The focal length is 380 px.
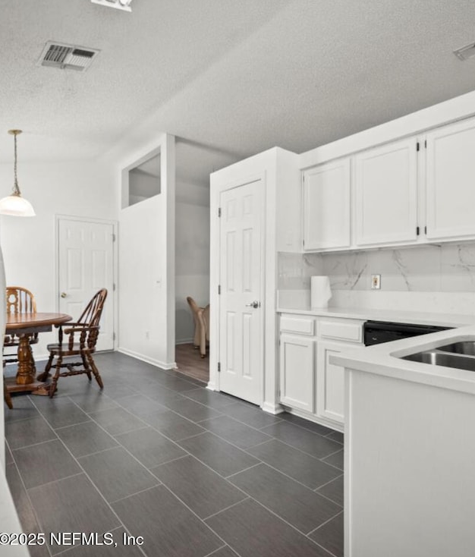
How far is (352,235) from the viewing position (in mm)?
3062

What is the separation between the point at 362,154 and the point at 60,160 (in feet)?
14.7

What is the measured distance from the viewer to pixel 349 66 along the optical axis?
300cm

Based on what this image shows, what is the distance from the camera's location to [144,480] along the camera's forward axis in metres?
2.11

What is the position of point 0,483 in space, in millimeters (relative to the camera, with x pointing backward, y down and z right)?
(-450, 245, -283)

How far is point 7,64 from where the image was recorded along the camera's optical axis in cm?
295

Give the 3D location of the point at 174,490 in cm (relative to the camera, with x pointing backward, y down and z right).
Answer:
(-200, 113, -33)

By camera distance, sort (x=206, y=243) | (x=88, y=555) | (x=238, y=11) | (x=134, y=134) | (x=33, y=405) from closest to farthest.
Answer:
(x=88, y=555) < (x=238, y=11) < (x=33, y=405) < (x=134, y=134) < (x=206, y=243)

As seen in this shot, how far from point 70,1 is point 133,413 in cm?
296

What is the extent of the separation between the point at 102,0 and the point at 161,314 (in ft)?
11.1

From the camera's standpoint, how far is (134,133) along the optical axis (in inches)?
186

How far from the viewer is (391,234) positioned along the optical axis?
2805 millimetres

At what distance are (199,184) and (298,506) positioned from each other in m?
5.97

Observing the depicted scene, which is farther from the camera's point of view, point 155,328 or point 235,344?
point 155,328

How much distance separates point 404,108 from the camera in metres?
3.63

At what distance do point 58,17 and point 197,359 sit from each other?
13.7ft

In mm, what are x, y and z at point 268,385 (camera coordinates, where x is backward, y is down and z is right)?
(-3216, 909, 262)

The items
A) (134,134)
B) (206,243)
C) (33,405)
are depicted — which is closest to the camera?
(33,405)

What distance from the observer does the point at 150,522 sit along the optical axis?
1737mm

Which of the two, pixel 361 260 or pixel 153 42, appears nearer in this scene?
pixel 153 42

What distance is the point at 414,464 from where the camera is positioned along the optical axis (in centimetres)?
102

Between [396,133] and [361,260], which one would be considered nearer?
[396,133]

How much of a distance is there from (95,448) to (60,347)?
5.45 ft
